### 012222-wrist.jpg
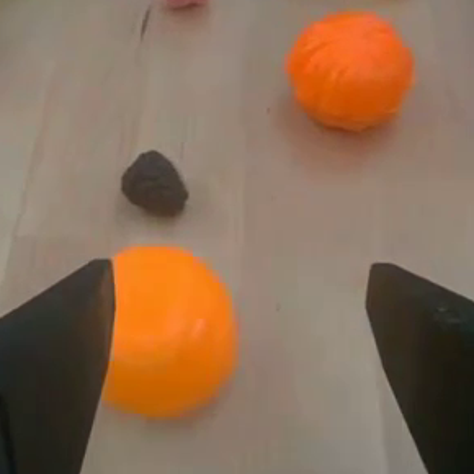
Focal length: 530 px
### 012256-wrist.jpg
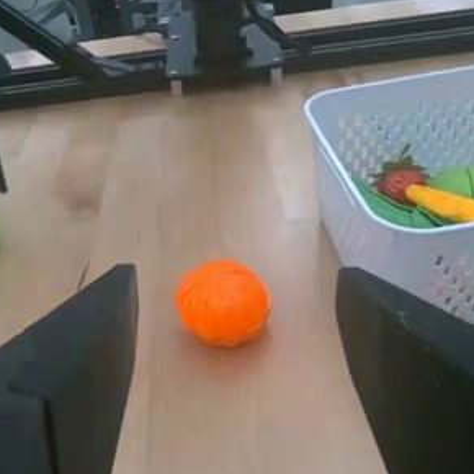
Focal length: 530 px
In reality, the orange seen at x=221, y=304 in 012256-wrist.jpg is 5 cm wide.
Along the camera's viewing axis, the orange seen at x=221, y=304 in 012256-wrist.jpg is 29 cm out.
